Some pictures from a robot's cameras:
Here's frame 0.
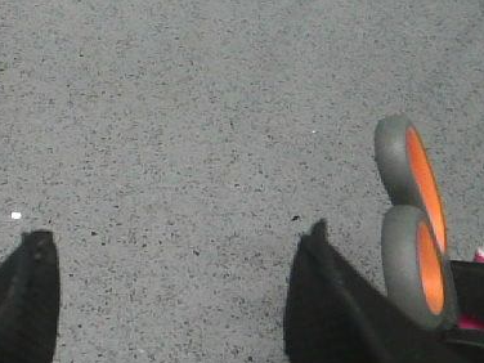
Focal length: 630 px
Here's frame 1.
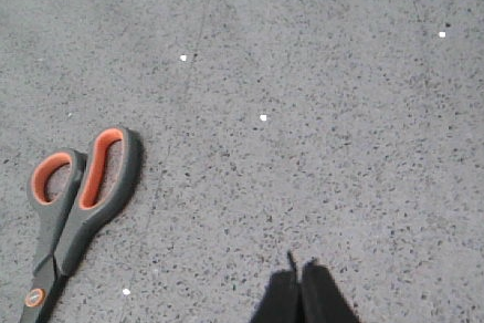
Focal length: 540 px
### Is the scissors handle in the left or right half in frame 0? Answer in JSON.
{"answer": "right"}

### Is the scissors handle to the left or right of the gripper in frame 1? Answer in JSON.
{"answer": "left"}

